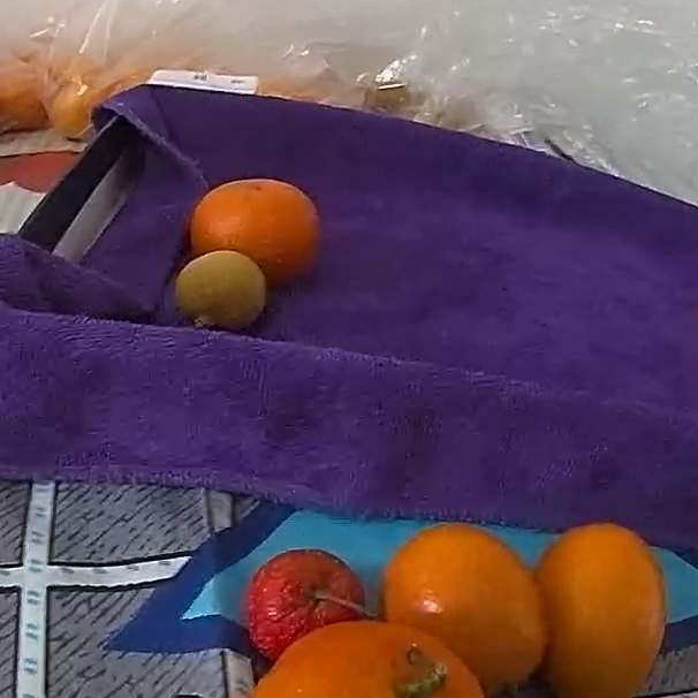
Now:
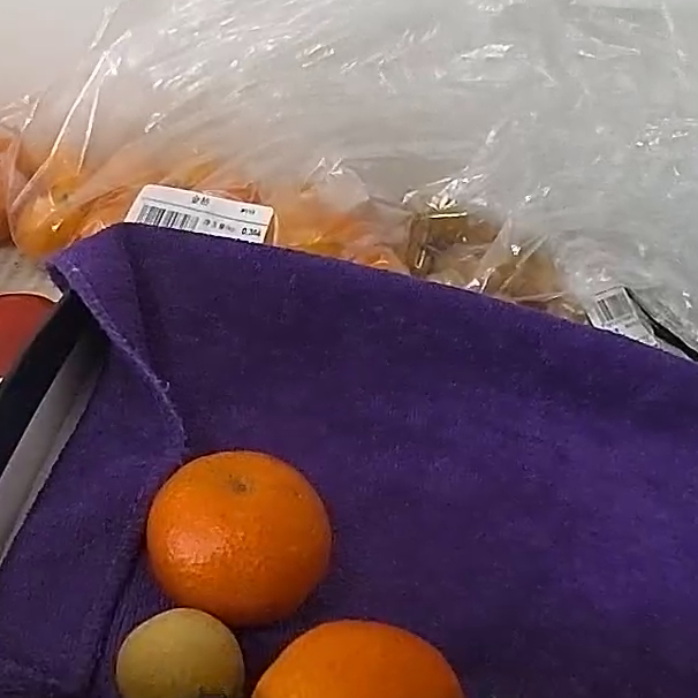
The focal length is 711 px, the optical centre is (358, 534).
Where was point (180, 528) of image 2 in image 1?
[215, 213]
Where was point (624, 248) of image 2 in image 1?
[532, 98]
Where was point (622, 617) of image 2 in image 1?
[544, 310]
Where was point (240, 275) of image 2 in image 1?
[238, 112]
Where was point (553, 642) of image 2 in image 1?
[490, 313]
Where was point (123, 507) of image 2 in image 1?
[170, 227]
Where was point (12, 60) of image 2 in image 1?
out of view
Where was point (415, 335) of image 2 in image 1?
[370, 149]
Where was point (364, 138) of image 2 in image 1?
[322, 33]
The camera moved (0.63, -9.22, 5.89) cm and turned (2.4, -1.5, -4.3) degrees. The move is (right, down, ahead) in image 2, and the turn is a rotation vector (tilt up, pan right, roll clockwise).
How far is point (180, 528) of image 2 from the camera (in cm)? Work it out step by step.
In image 1: (215, 213)
Lens distortion: too large to triangulate
Estimated depth ≈ 14.6 cm
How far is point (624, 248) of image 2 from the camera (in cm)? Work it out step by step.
In image 1: (532, 98)
Lens distortion: too large to triangulate
Estimated depth ≈ 27.8 cm
